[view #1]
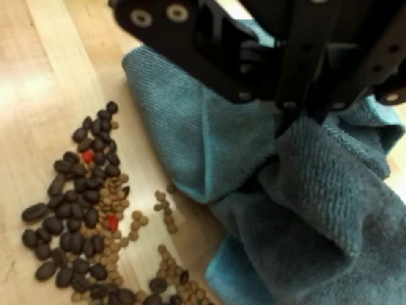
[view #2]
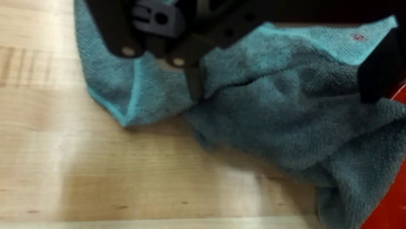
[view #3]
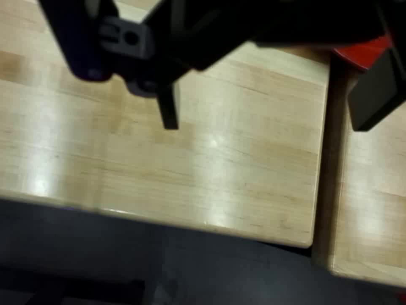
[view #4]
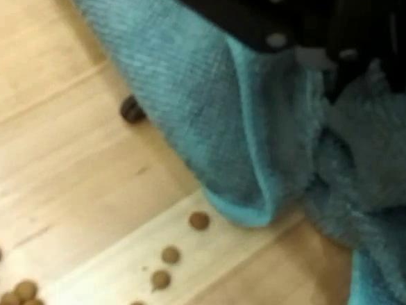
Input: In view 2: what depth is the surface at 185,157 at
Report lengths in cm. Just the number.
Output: 18
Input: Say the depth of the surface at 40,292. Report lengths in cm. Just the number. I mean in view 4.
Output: 19
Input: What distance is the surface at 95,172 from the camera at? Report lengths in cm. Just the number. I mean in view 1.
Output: 27
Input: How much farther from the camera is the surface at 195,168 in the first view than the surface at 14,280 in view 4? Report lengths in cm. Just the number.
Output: 6
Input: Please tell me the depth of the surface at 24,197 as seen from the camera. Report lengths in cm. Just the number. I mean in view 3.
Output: 22
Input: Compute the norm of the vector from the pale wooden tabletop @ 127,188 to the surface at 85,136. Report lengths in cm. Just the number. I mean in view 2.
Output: 4
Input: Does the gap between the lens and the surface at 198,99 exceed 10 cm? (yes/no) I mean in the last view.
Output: Yes.
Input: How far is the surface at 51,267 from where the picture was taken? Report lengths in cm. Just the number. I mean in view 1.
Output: 24
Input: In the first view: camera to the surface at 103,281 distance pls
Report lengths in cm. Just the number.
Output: 24
